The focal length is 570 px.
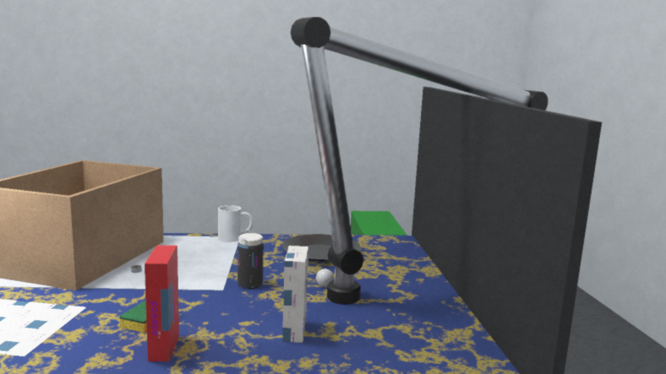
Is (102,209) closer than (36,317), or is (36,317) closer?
(36,317)

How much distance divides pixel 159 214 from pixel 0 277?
42.5 cm

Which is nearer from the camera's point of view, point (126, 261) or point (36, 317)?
point (36, 317)

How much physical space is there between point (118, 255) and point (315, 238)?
55.9cm

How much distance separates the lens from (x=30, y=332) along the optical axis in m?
1.112

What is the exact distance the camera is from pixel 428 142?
5.505ft

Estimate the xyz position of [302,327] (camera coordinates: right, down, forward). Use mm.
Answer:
(-58, 274, 1110)

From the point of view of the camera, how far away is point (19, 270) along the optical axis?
52.68 inches

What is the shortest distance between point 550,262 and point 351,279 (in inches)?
19.41

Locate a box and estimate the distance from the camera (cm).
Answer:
(161, 302), 100.1 cm

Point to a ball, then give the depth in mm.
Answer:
(324,277), 1374 mm

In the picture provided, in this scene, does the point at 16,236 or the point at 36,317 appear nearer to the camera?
the point at 36,317

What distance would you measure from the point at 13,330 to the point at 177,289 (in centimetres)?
33.8

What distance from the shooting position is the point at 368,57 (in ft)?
3.969

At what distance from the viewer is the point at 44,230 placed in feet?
4.251

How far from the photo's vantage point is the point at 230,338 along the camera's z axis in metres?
1.119

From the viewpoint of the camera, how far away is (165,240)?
5.525 feet

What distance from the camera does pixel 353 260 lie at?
1.284 m

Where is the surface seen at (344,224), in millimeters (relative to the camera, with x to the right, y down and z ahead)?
(25, 84, 1263)
